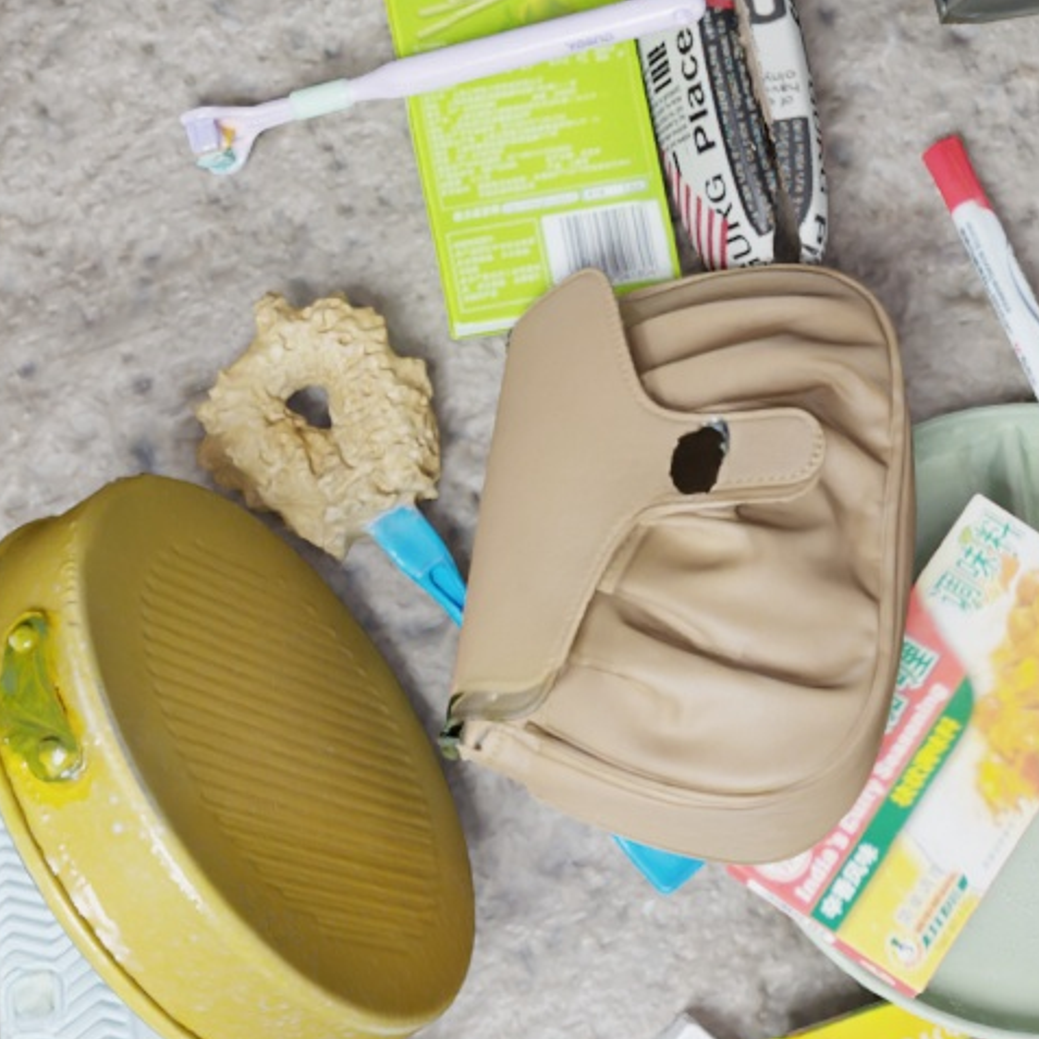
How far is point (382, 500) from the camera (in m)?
0.682
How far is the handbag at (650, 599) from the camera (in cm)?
65.6
